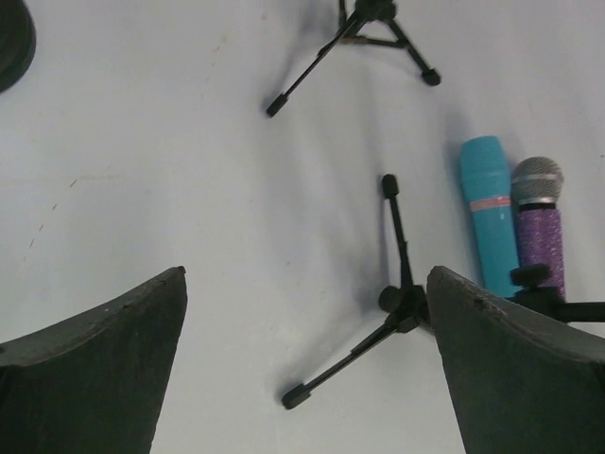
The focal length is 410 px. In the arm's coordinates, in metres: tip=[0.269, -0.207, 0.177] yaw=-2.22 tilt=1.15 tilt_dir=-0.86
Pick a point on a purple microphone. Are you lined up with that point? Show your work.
Purple microphone: pixel (537, 180)
Going straight down, the gripper lands at: (215, 302)
Offset right in the picture ≈ 0.311 m
Offset up in the picture ≈ 0.124 m
Picture right, in the arm's axes = (cos(yaw), sin(yaw)) = (cos(-2.22), sin(-2.22)) = (-0.605, -0.797)
Picture up, in the arm's axes = (-sin(yaw), cos(yaw)) = (0.797, -0.605)
Move = offset right * picture right + offset up * picture up = 0.311 * (-0.605, -0.797) + 0.124 * (0.797, -0.605) = (-0.089, -0.323) m
Target = tip + move = (0.269, -0.207) + (-0.089, -0.323) = (0.180, -0.530) m
Distance to move = sqrt((-0.089)^2 + (-0.323)^2) = 0.335 m
Lined up (within 0.02 m)? 0.335 >= 0.02, so no
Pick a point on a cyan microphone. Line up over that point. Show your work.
Cyan microphone: pixel (484, 165)
Going straight down, the gripper lands at: (215, 302)
Offset right in the picture ≈ 0.243 m
Offset up in the picture ≈ 0.130 m
Picture right, in the arm's axes = (cos(yaw), sin(yaw)) = (cos(-2.22), sin(-2.22)) = (-0.605, -0.797)
Picture up, in the arm's axes = (-sin(yaw), cos(yaw)) = (0.797, -0.605)
Move = offset right * picture right + offset up * picture up = 0.243 * (-0.605, -0.797) + 0.130 * (0.797, -0.605) = (-0.043, -0.272) m
Target = tip + move = (0.269, -0.207) + (-0.043, -0.272) = (0.226, -0.479) m
Distance to move = sqrt((-0.043)^2 + (-0.272)^2) = 0.275 m
Already lined up (within 0.02 m)? 0.275 >= 0.02, so no
